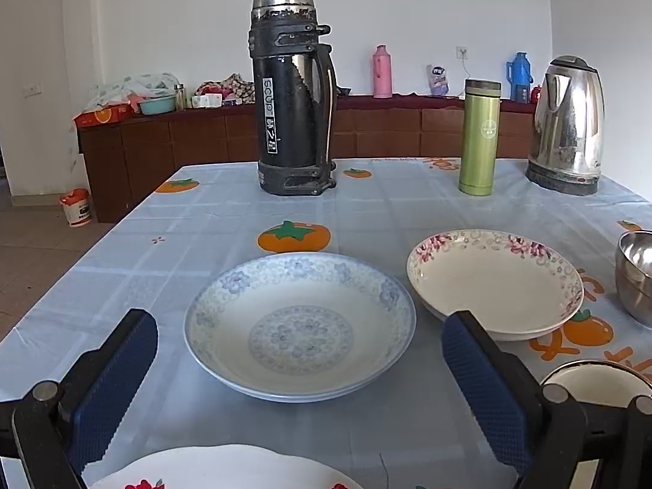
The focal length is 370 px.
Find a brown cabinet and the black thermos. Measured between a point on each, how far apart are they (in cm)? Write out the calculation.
Brown cabinet: at (186, 150), depth ~ 236.3 cm
Black thermos: at (291, 95), depth ~ 54.3 cm
Gap across the image ~ 76.1 cm
Depth gap = 236.3 - 54.3 = 182.0 cm
Distance = sqrt(gap across the image**2 + depth gap**2) = sqrt(76.1**2 + 182.0**2) = 197.3 cm
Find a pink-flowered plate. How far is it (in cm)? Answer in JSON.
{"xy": [496, 282], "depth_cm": 33.3}
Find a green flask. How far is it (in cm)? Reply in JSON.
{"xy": [478, 137], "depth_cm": 53.0}
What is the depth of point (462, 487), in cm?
14.9
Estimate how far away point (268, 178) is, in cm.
60.4
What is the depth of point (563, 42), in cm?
200.5
